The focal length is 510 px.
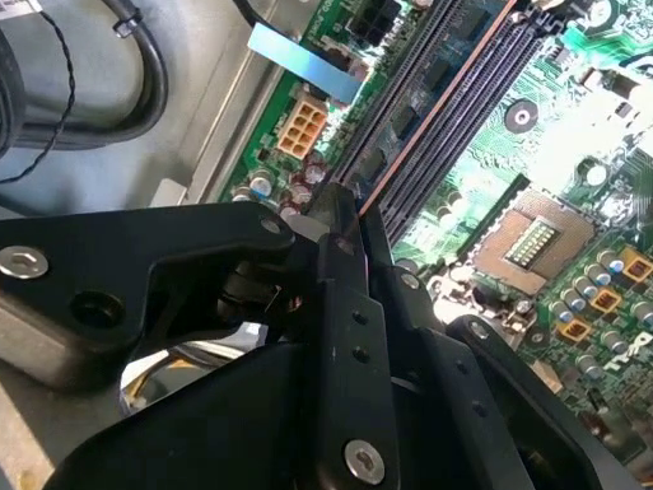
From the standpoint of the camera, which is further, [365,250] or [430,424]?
[365,250]

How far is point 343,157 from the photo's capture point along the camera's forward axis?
17.5 centimetres

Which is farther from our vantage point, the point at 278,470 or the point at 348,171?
the point at 348,171

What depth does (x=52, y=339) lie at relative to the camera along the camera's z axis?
63mm

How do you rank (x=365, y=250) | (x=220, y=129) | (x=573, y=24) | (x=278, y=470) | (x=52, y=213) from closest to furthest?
1. (x=278, y=470)
2. (x=365, y=250)
3. (x=573, y=24)
4. (x=220, y=129)
5. (x=52, y=213)

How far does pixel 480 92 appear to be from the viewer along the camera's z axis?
167 mm

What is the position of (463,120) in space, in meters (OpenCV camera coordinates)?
(0.047, -0.043, 0.172)

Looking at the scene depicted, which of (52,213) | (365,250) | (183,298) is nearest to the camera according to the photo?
(183,298)

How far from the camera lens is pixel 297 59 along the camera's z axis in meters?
0.148

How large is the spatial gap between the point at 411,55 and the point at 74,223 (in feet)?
0.390

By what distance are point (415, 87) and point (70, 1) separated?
0.389 feet

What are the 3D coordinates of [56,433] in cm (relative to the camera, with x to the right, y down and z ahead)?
(-3.3, 2.3, 6.2)

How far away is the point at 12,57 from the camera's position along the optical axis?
0.149 meters

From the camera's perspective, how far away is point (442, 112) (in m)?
0.169

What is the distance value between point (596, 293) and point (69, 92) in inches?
8.70

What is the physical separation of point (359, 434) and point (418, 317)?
1.85 inches

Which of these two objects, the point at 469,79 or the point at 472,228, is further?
the point at 472,228

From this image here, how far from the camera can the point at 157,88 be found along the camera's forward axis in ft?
0.575

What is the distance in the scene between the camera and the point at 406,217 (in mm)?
190

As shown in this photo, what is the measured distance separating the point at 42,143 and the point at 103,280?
132 mm

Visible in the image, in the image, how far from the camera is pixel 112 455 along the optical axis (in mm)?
58

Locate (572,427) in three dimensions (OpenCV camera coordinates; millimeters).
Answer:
(46, 34, 95)
